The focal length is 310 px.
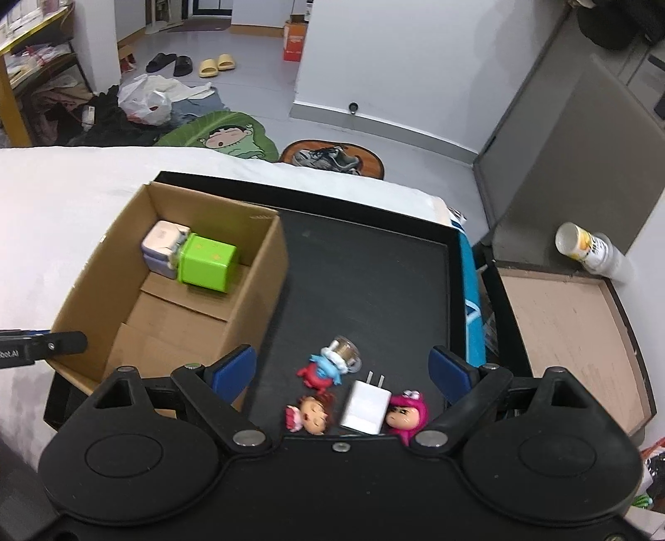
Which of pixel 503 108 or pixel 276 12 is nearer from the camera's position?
pixel 503 108

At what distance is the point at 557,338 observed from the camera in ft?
1.36

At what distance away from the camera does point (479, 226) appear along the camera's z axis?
1211 millimetres

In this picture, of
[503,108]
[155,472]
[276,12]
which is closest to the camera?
[155,472]

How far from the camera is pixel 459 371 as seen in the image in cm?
9.7

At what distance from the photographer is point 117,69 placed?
1.13 metres

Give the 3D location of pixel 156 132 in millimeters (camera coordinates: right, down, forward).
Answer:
(-785, -593, 1038)

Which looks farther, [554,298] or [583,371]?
[554,298]

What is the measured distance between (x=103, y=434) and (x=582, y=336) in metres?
0.63

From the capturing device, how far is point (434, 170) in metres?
1.33

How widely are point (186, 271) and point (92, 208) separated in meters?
0.24

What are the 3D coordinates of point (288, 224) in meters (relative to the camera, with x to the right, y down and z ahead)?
(-0.069, -0.061, 0.389)

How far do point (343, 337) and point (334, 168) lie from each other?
0.82 metres

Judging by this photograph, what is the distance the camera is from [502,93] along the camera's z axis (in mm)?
1062

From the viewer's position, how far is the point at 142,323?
0.923 ft

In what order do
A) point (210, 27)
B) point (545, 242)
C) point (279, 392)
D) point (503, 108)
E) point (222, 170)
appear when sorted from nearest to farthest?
point (279, 392), point (222, 170), point (545, 242), point (503, 108), point (210, 27)

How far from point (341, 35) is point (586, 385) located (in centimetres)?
134.7

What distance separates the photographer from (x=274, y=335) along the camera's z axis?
31.5 centimetres

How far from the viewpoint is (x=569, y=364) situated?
1.275 ft

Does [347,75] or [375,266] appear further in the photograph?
[347,75]

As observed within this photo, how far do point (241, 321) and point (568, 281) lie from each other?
601 millimetres

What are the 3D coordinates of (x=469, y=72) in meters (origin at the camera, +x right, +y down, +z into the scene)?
(0.532, -0.839, 1.022)

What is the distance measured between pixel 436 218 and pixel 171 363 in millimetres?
393
